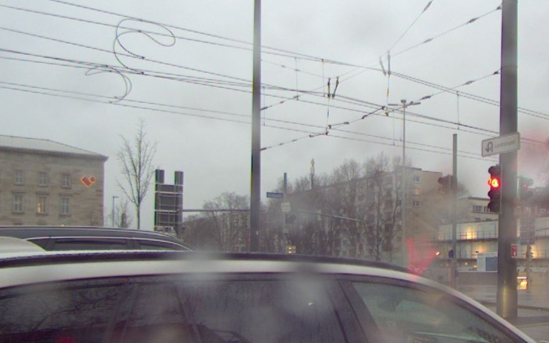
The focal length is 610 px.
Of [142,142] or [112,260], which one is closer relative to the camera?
[112,260]

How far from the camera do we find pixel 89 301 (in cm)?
198

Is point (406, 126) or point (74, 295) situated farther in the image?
point (406, 126)

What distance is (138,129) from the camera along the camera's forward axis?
2272 centimetres

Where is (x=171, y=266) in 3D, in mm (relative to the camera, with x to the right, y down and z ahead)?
(-350, 311, 2104)

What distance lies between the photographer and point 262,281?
2275mm

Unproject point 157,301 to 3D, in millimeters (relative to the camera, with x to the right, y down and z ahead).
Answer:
(-394, 423, 2082)

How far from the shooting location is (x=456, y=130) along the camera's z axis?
15027mm

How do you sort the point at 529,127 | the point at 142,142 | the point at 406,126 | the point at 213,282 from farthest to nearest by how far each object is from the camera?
the point at 142,142
the point at 406,126
the point at 529,127
the point at 213,282

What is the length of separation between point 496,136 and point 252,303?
13549 millimetres

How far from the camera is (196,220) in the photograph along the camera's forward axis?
7.36ft

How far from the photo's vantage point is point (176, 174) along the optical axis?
143 ft

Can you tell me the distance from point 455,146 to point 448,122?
1.92 ft

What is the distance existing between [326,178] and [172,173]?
22.0m

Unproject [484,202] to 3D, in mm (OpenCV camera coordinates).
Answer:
(5171, 713, 14785)

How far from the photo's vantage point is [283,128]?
23.5m

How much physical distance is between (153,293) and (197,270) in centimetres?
16

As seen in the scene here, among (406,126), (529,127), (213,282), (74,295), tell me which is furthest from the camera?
(406,126)

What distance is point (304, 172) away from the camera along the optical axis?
77.3 feet

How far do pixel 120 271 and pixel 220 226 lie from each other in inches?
16.1

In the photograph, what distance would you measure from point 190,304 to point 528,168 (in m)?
13.6

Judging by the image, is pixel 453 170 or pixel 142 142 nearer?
pixel 453 170

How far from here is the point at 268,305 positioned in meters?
2.28
